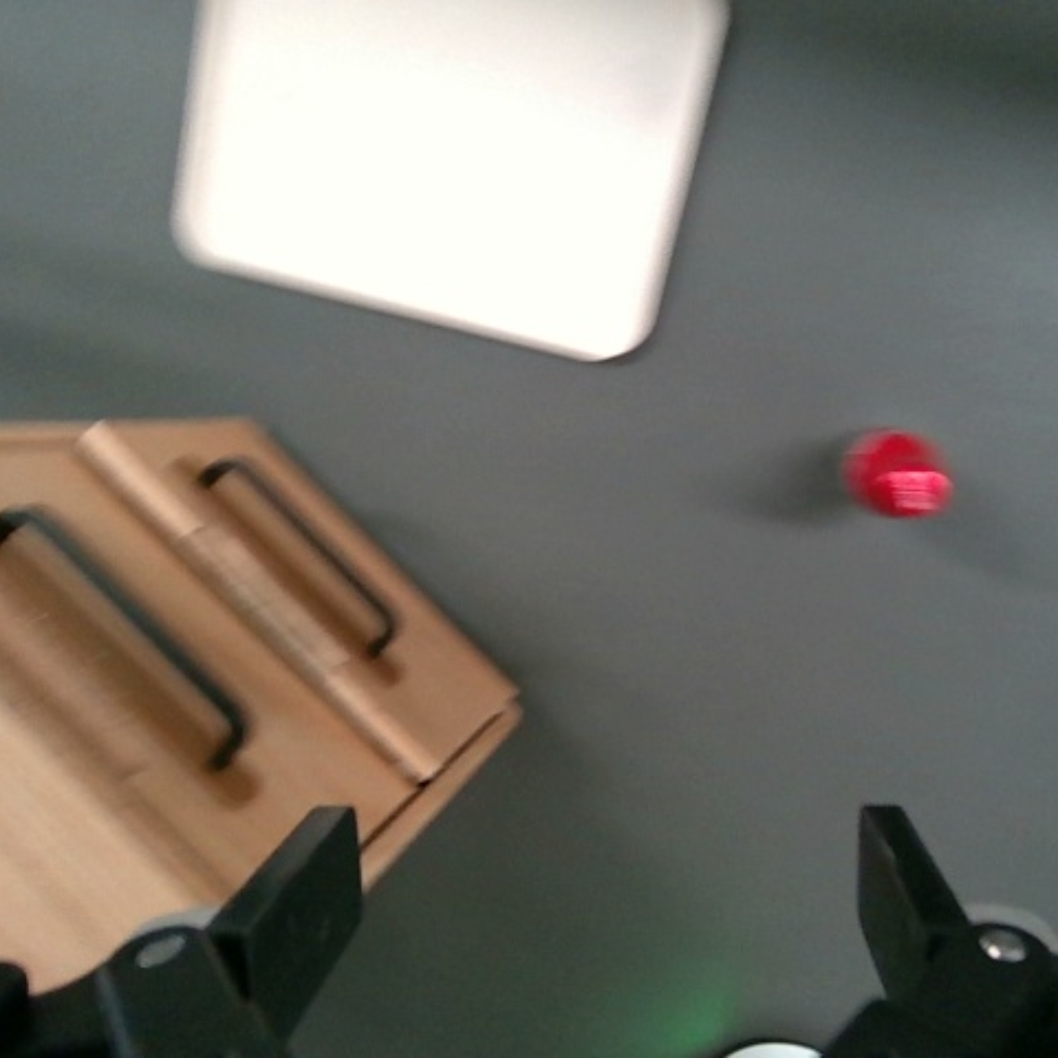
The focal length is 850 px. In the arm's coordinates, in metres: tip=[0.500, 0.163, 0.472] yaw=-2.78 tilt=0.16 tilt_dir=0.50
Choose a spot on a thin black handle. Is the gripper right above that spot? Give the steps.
Thin black handle: pixel (5, 523)
Going straight down, the gripper lands at: (749, 502)
Gap right in the picture ≈ -0.349 m
Gap up in the picture ≈ 0.023 m, after correcting for the viewing angle (in raw pixels, the point is below the landing spot)
Picture right, in the arm's axes = (cos(yaw), sin(yaw)) = (cos(-2.78), sin(-2.78)) = (-0.935, -0.354)
Picture up, in the arm's axes = (-sin(yaw), cos(yaw)) = (0.354, -0.935)
Move = gap right * picture right + gap up * picture up = -0.349 * (-0.935, -0.354) + 0.023 * (0.354, -0.935) = (0.334, 0.102) m
New position = tip + move = (0.500, 0.163) + (0.334, 0.102) = (0.834, 0.265) m
Length of the move = sqrt(0.334^2 + 0.102^2) = 0.349 m
Lined up (within 0.02 m)? 0.349 >= 0.02, so no
